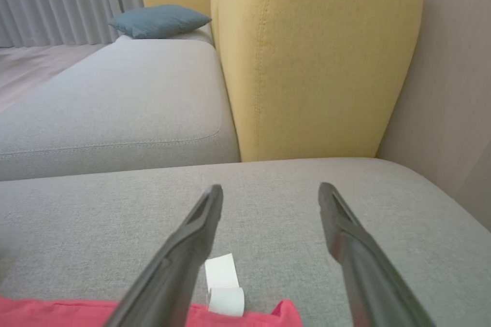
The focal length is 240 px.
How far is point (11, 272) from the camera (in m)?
0.192
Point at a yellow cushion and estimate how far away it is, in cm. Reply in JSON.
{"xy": [315, 66], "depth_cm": 38.1}
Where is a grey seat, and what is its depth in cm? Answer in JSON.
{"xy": [102, 100], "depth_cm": 53.4}
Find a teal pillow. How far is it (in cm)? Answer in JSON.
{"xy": [158, 20], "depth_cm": 128.6}
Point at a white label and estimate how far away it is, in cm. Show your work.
Pixel: (222, 278)
Edges: (207, 287), (238, 284)
Size in pixels = sqrt((238 - 207)^2 + (287 - 284)^2) = 31 px
Real size: about 2.5 cm
Depth = focal length * real size / size in pixels = 240 * 2.5 / 31 = 19.4 cm
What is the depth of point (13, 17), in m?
2.567
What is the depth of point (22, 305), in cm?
16.1
